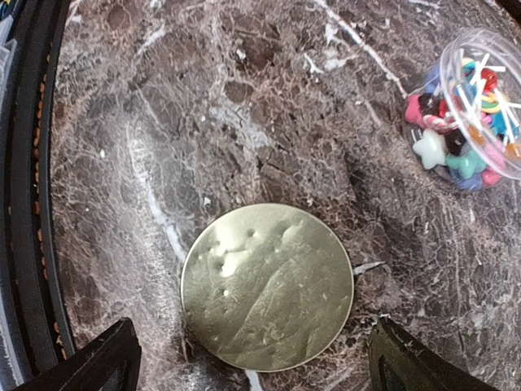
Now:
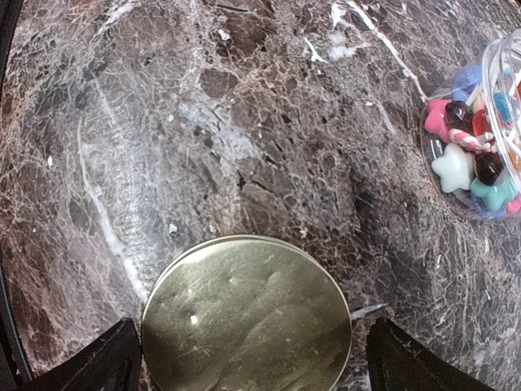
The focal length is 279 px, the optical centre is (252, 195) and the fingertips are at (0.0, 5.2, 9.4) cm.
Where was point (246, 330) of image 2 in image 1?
[267, 277]
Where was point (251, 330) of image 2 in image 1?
[271, 277]
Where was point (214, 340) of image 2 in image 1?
[241, 286]
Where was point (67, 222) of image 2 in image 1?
[118, 201]
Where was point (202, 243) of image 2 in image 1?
[230, 211]
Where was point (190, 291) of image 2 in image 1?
[221, 245]
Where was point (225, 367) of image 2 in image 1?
[250, 311]
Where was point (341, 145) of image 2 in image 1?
[336, 135]
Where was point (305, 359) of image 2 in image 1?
[316, 303]
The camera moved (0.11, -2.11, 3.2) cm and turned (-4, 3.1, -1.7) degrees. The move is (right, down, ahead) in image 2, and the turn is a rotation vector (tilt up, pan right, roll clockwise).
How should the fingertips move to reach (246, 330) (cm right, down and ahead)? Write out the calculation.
In image 1: (267, 277)
Lens distortion: too large to triangulate
Depth: about 9.2 cm
Right of the camera: about -0.2 cm
Down from the camera: about 4.8 cm
Offset = (right, down, depth) - fingertips = (-0.2, 4.8, 9.2) - (0.0, 5.2, 9.4) = (-0.2, -0.4, -0.2) cm
Would the fingertips close on that exact spot? yes
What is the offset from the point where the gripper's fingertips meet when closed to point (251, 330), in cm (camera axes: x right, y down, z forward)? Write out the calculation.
In image 1: (271, 277)
Lens distortion: too large to triangulate
Depth: about 9.2 cm
Right of the camera: about 0.0 cm
Down from the camera: about 4.8 cm
Offset = (right, down, depth) - fingertips = (0.0, 4.8, 9.2) - (0.0, 5.2, 9.4) = (0.0, -0.4, -0.2) cm
Would the fingertips close on that exact spot? yes
